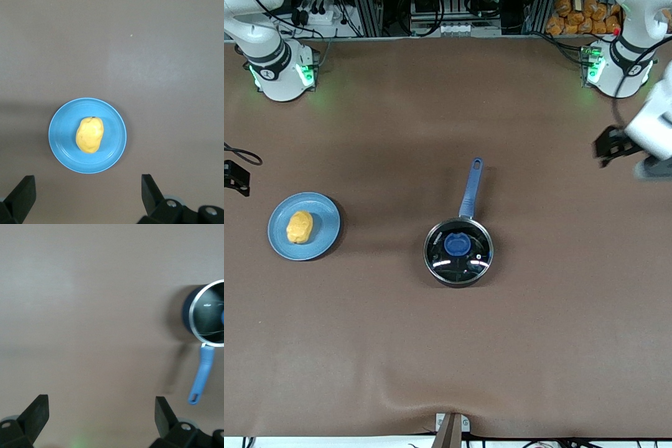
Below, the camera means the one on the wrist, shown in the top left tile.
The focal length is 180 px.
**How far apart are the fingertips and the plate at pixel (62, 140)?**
Roughly 324 mm.

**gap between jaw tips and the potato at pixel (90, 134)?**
Roughly 261 mm.

